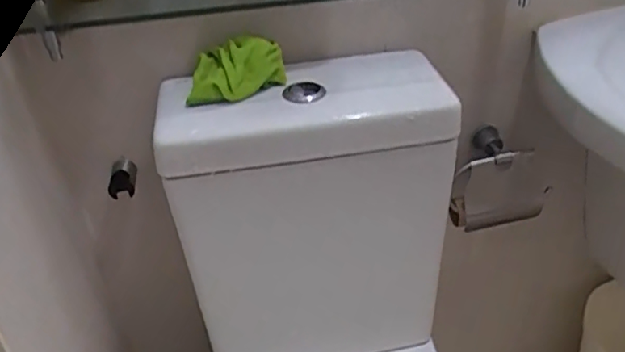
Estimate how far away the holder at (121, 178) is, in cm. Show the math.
Endpoints: (123, 156), (115, 199)
Physical size: about 5.7 cm
Apparent size = sqrt((123 - 115)^2 + (199 - 156)^2) = 44 px
Focal length: about 570 px
Distance from the camera = focal length * physical size / apparent size = 570 * 5.7 / 44 = 73.8 cm
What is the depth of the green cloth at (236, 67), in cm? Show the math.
Endpoints: (186, 98), (286, 76)
Physical size: about 11.2 cm
Apparent size = sqrt((286 - 186)^2 + (98 - 76)^2) = 102 px
Distance from the camera = focal length * physical size / apparent size = 570 * 11.2 / 102 = 62.6 cm
